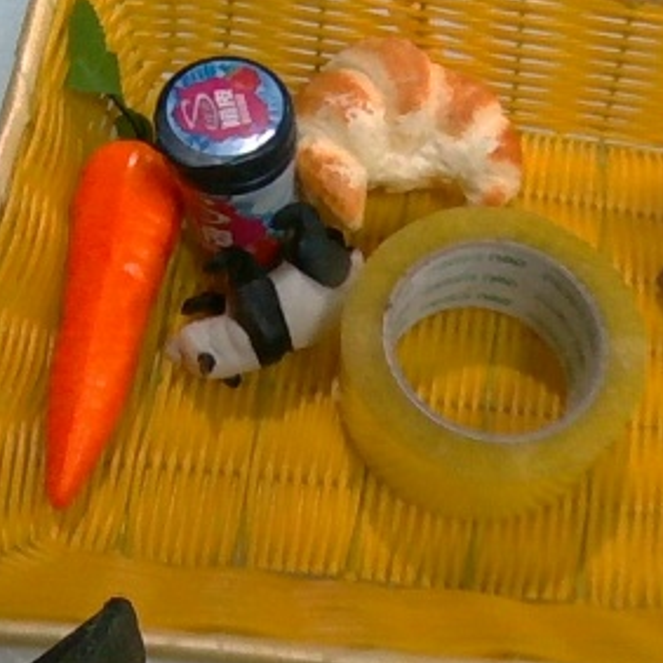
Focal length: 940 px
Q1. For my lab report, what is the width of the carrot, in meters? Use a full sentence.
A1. The physical width of the carrot comes out to 0.030 m.

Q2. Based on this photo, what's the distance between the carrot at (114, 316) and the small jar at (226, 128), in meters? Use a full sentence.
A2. The 3D distance between the carrot and the small jar comes to 0.080 m.

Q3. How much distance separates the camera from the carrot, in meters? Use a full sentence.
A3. The camera sees the carrot at a depth of 0.336 m.

